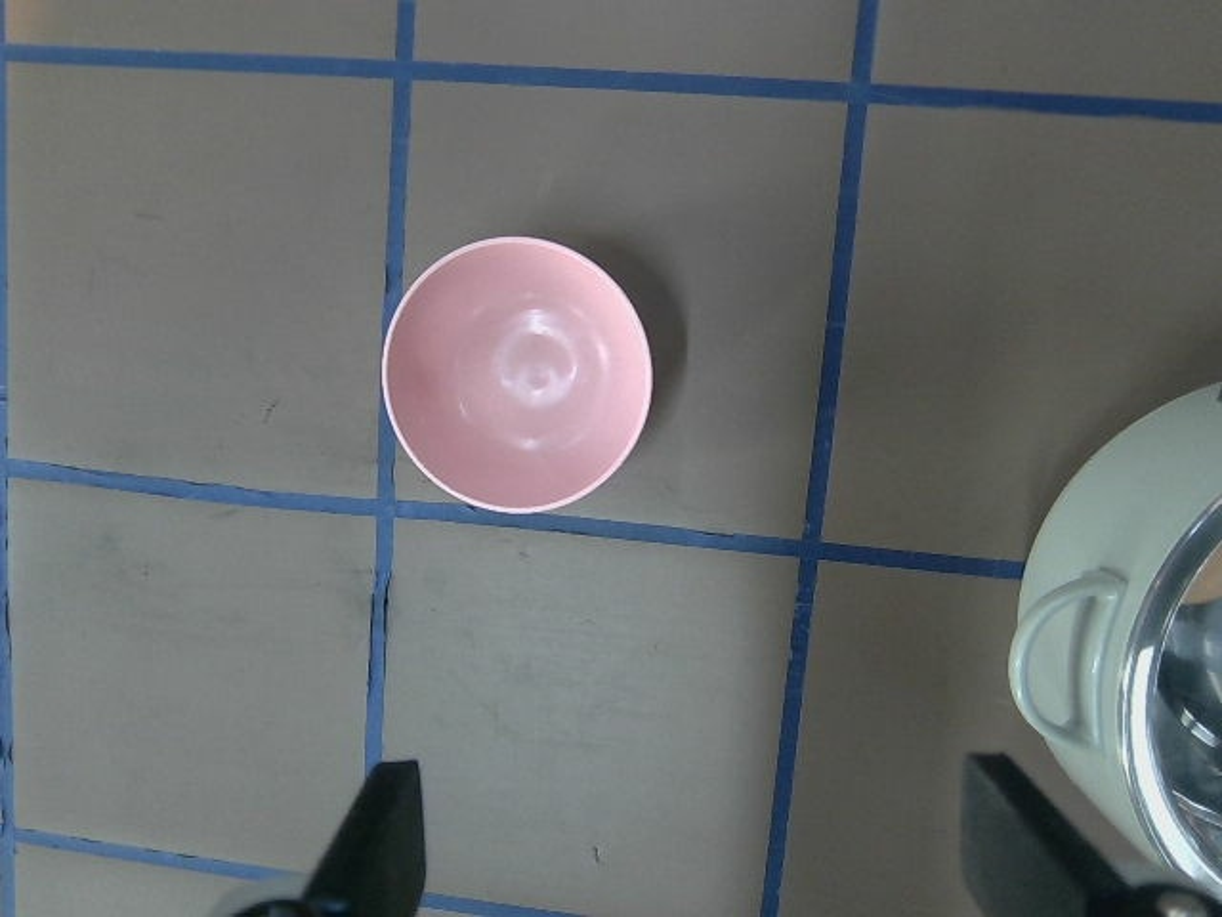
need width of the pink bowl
approximately 13.3 centimetres
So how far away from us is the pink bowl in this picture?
approximately 47.6 centimetres
